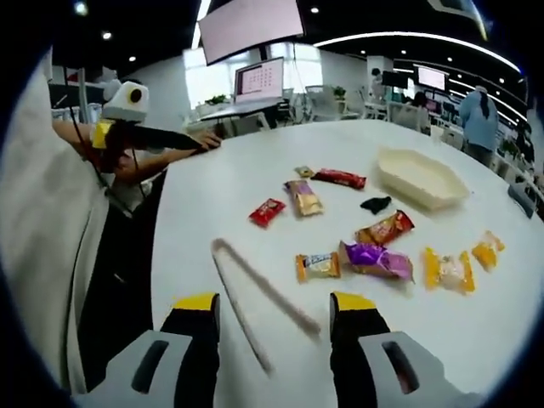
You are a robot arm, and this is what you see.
> depth from camera for the point at <191, 94>
(A) 568 cm (B) 307 cm
(B) 307 cm
> What is the distance between the camera and the point at <349, 67>?
(A) 353 cm (B) 703 cm (C) 1400 cm
(A) 353 cm
> Farther one, the point at <425, 252> or the point at <168, 83>?
(A) the point at <425, 252> (B) the point at <168, 83>
(B) the point at <168, 83>
> I'm wondering how far the point at <168, 83> is from the point at <425, 252>.
(A) 461 cm (B) 982 cm
(A) 461 cm
> Which of the two, the point at <421, 232> or the point at <405, 325>, is further from the camera?
(A) the point at <405, 325> (B) the point at <421, 232>
(B) the point at <421, 232>
